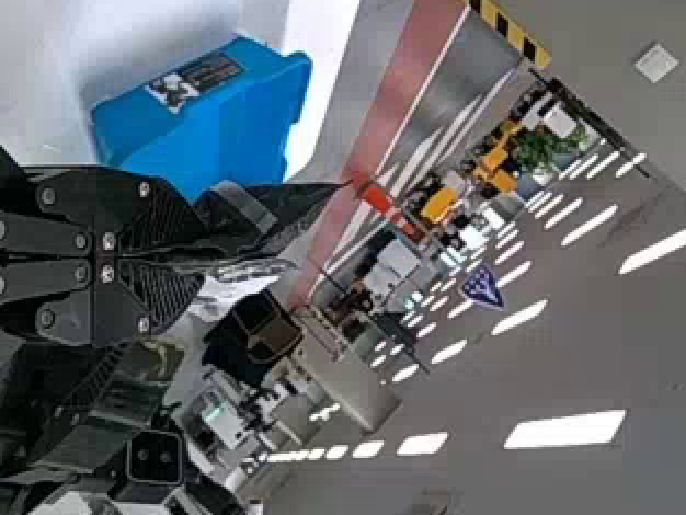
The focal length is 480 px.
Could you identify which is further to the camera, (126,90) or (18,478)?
(126,90)

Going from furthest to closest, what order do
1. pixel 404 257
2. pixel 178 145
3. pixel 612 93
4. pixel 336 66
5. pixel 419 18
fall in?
pixel 404 257 > pixel 419 18 > pixel 612 93 > pixel 336 66 > pixel 178 145

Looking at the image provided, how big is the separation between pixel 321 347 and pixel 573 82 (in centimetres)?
550.4

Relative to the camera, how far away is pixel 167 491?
371 millimetres

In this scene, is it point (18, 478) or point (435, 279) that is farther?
point (435, 279)

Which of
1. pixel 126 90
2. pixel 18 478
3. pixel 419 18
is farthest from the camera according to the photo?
pixel 419 18

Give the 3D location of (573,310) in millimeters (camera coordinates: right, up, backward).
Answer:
(2233, -511, -4544)

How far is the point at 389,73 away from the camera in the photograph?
3087mm

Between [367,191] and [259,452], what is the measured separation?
4.846m

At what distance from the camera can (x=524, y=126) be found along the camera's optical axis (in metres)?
9.789

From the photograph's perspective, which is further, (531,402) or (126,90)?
(531,402)

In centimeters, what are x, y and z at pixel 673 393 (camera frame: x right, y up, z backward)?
(203.6, -83.8, -285.6)

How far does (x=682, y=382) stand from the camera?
2.864 metres

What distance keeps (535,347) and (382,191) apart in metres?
2.200

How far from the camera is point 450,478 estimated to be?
4.073 m

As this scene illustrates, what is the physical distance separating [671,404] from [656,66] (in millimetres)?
1996

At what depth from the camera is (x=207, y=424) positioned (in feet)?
20.886

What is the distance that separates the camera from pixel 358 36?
246.1 cm

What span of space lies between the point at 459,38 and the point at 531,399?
3018 millimetres

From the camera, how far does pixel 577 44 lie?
217.2 centimetres

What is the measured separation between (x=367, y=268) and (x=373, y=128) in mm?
4994

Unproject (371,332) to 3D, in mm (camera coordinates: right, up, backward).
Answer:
(505, -1311, -8338)

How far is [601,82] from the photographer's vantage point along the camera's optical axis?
7.200ft
